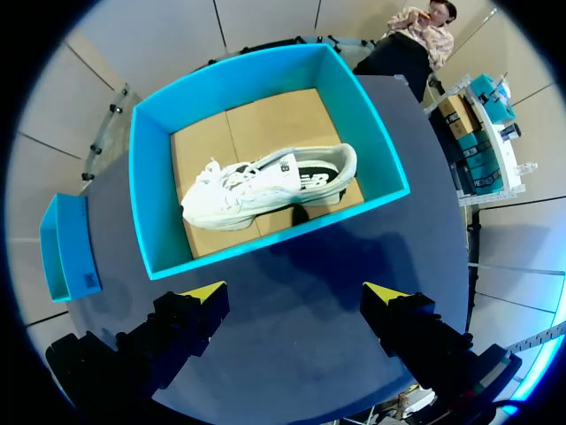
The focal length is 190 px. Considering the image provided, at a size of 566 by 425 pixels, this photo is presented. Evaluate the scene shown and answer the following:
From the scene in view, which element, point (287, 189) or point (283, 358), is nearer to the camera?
point (287, 189)

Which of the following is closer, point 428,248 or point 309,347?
point 309,347

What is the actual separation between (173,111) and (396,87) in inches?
22.66

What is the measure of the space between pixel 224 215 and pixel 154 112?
25.5cm

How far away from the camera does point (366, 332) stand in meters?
0.34

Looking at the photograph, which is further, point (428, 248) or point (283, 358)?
point (428, 248)

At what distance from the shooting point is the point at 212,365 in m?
0.31

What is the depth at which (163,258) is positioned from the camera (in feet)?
0.74

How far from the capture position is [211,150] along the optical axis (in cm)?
33.3

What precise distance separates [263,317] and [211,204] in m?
0.24

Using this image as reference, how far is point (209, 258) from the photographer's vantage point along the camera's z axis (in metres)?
0.19

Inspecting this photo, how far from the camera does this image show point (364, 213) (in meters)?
0.35

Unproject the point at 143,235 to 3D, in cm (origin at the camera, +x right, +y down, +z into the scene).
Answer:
(-20.8, 2.5, 19.2)

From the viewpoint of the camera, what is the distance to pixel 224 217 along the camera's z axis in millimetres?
263

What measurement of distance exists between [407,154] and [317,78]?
272mm

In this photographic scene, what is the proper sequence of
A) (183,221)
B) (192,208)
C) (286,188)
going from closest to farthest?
(286,188), (192,208), (183,221)

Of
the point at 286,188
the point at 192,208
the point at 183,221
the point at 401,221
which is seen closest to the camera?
the point at 286,188

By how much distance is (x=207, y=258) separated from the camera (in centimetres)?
19.1

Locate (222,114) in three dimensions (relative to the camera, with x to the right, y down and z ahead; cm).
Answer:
(-15.9, -22.4, 33.8)

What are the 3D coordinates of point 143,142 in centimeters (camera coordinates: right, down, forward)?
(-26.1, -12.9, 22.2)

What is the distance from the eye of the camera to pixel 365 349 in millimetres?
337

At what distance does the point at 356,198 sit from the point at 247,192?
21.5cm

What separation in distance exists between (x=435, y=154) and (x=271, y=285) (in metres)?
0.52
